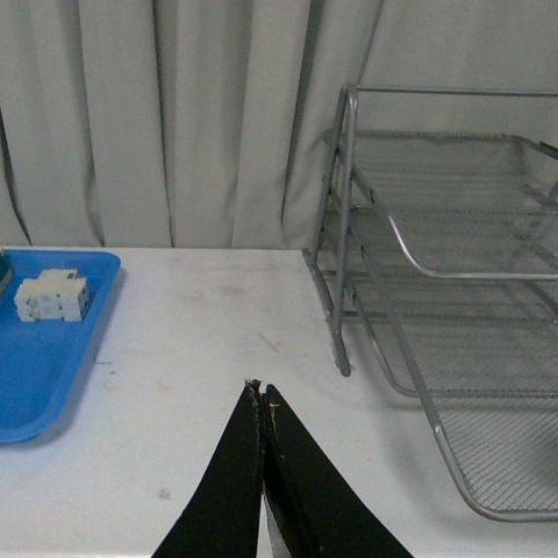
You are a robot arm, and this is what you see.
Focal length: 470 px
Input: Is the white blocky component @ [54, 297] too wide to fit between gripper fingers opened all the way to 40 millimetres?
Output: yes
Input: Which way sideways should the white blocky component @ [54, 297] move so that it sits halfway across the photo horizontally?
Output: right
